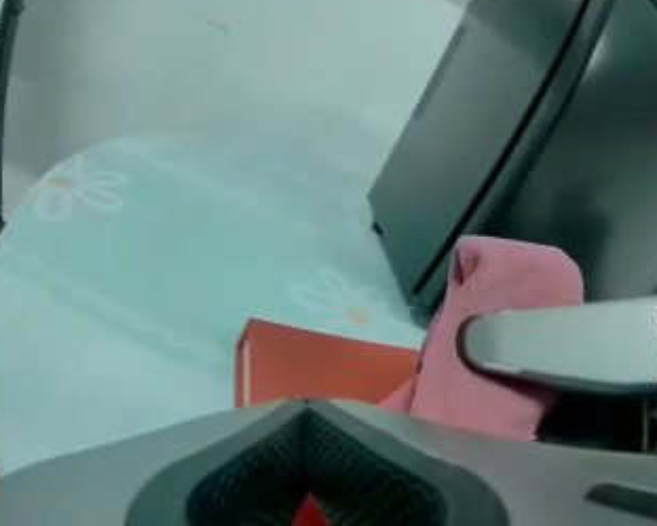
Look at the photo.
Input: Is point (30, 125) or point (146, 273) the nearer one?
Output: point (146, 273)
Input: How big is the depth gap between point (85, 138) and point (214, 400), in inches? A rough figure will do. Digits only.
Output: 22
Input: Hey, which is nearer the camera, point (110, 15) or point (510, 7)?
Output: point (510, 7)
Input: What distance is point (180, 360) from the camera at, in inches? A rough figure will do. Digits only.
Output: 8
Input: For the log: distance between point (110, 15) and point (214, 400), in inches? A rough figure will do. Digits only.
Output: 38
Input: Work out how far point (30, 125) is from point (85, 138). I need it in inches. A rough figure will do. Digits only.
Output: 9
